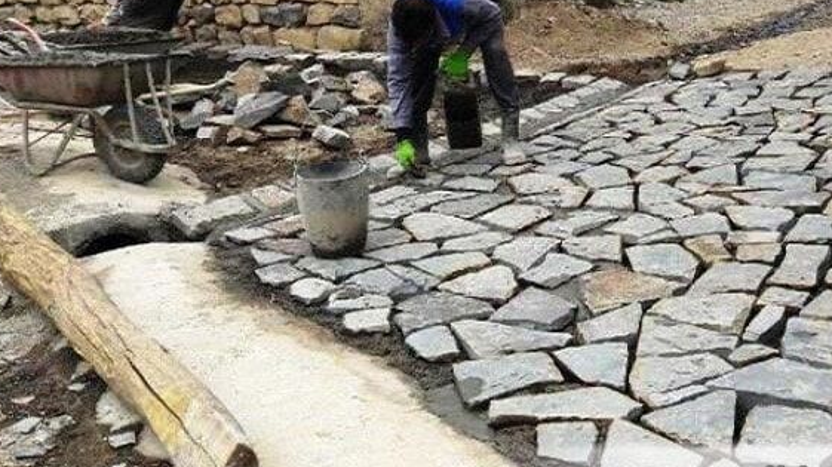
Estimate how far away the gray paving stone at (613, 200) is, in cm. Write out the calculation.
Edge pixels: (585, 203), (634, 203)
Physical size ≈ 24.3 cm
Size in pixels = 634 - 585 = 49 px
Focal length ≈ 920 px
Distance = focal length * physical size / size in pixels = 920 * 24.3 / 49 = 456.2 cm
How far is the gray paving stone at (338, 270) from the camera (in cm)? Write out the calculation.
Edge pixels: (295, 263), (380, 265)
Physical size ≈ 36.0 cm
Size in pixels = sqrt((380 - 295)^2 + (265 - 263)^2) = 85 px
Distance = focal length * physical size / size in pixels = 920 * 36.0 / 85 = 389.6 cm
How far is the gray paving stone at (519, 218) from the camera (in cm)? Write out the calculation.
Edge pixels: (479, 217), (548, 217)
Physical size ≈ 33.3 cm
Size in pixels = 548 - 479 = 69 px
Distance = focal length * physical size / size in pixels = 920 * 33.3 / 69 = 444.0 cm
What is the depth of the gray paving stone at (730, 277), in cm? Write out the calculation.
Edge pixels: (697, 279), (767, 277)
Physical size ≈ 26.4 cm
Size in pixels = sqrt((767 - 697)^2 + (279 - 277)^2) = 70 px
Distance = focal length * physical size / size in pixels = 920 * 26.4 / 70 = 347.0 cm
